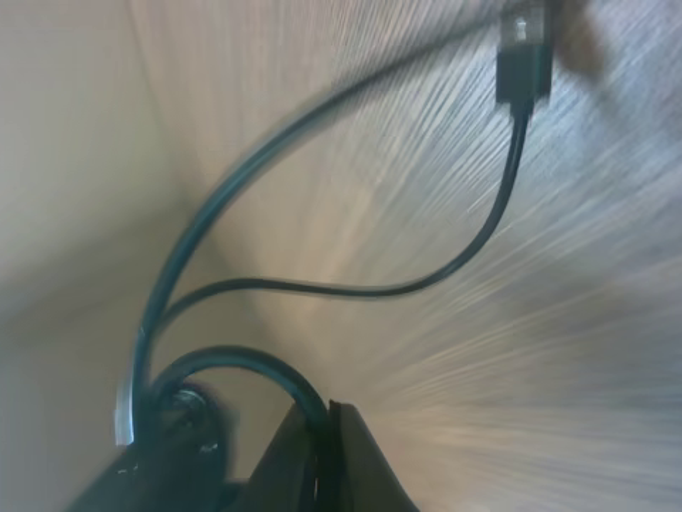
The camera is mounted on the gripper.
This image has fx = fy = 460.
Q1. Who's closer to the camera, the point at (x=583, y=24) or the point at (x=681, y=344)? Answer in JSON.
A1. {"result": "point at (x=583, y=24)"}

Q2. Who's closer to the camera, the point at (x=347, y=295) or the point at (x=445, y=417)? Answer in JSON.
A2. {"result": "point at (x=445, y=417)"}

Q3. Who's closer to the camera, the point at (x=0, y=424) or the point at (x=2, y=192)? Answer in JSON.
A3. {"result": "point at (x=2, y=192)"}

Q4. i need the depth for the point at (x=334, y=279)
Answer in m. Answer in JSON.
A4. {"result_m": 0.372}

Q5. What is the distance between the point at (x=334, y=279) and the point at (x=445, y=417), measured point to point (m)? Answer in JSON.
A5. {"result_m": 0.131}

